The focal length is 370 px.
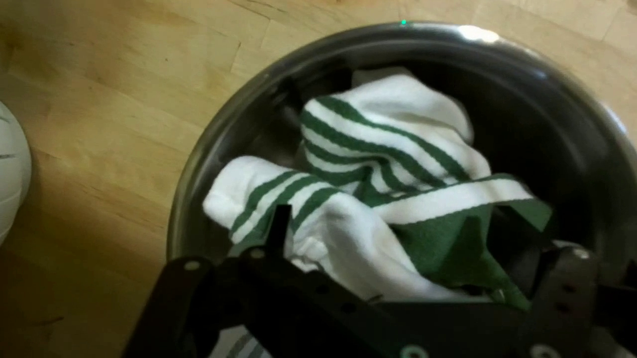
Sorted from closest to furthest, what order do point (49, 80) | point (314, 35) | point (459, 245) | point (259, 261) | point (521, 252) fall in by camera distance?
point (259, 261), point (521, 252), point (459, 245), point (314, 35), point (49, 80)

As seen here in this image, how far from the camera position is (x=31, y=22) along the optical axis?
28.0 centimetres

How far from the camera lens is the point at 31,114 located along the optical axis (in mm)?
290

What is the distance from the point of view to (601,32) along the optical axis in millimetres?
246

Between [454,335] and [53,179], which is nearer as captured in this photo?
[454,335]

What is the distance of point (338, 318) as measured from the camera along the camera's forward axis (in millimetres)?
81

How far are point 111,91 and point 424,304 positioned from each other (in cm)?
28.4

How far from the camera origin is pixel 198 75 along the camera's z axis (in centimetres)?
27.4

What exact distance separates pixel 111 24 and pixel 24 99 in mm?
95

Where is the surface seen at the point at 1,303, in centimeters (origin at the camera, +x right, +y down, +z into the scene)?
(-27.8, 10.7, 31.8)

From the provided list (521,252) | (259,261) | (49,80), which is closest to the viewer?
(259,261)

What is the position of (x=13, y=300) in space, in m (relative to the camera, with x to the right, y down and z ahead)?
(-0.266, 0.103, 0.316)

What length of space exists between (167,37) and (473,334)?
28.0 centimetres

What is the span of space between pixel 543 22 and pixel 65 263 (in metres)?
0.410

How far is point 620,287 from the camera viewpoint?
10.9 cm

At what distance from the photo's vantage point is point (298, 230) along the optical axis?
17.0cm

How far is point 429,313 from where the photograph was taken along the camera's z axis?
91mm

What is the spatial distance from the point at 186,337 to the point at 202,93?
0.226 meters

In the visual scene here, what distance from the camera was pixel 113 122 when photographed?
0.285 metres

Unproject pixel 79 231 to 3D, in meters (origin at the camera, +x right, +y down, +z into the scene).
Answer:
(-0.199, 0.042, 0.301)

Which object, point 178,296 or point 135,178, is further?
point 135,178

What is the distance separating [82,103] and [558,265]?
32.3 cm
